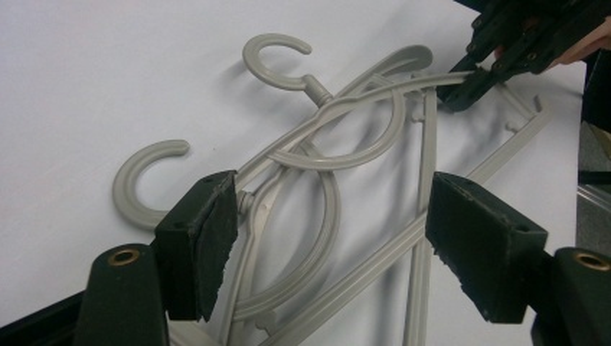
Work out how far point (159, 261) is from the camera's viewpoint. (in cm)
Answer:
around 6.9 cm
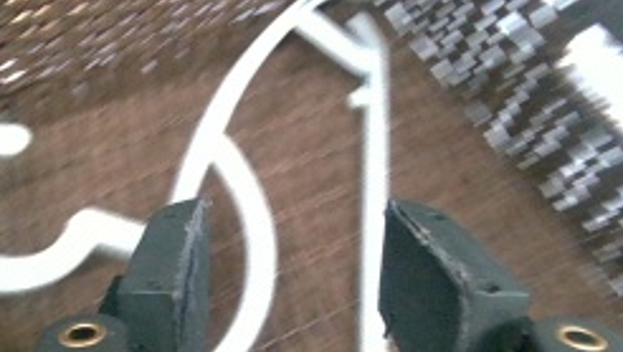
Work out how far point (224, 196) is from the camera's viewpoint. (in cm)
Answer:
around 26.4 cm
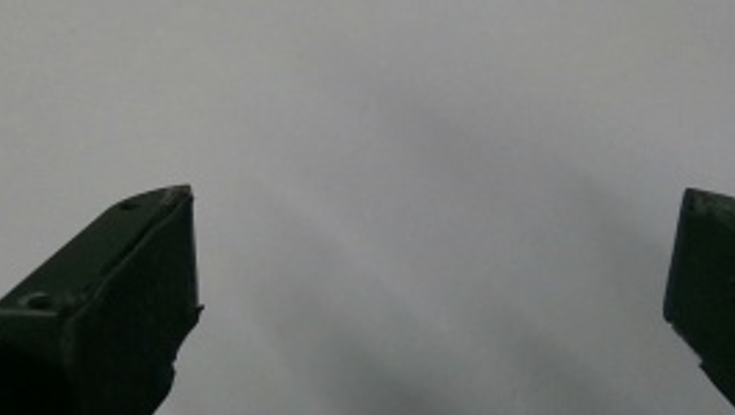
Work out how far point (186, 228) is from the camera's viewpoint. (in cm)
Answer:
around 9.1 cm
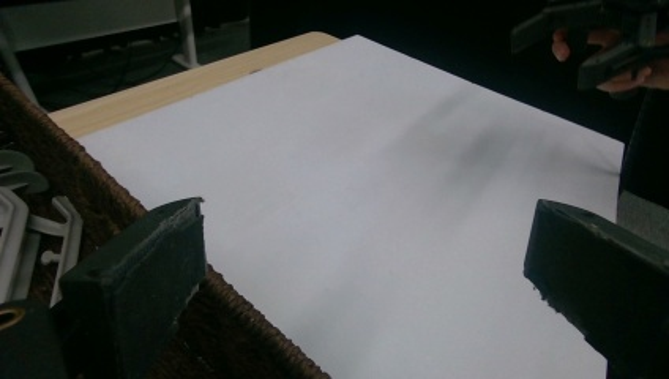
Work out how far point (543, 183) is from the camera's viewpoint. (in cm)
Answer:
around 41.7 cm
